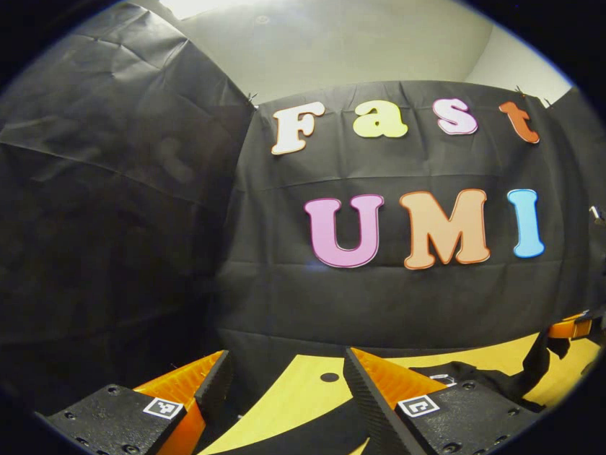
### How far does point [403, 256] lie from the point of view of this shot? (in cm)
72.7

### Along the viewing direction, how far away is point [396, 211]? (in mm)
761

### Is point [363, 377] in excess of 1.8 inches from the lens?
yes

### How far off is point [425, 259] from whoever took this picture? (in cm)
69.7

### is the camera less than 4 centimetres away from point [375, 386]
no

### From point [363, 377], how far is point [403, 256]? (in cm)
70.6

